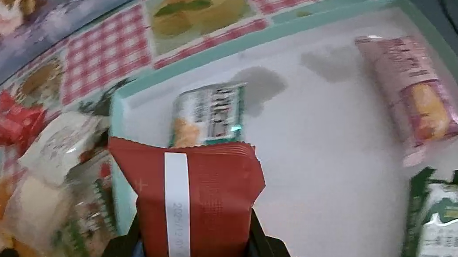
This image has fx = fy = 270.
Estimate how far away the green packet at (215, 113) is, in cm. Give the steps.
Real size: about 5.2 cm
Opposite edges: (172, 118), (243, 111)
Apparent size = sqrt((243 - 172)^2 + (118 - 111)^2) = 71 px
Distance = focal length * real size / apparent size = 270 * 5.2 / 71 = 19.8 cm
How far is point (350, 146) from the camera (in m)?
0.171
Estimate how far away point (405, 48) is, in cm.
14.4
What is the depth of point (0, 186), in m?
0.272
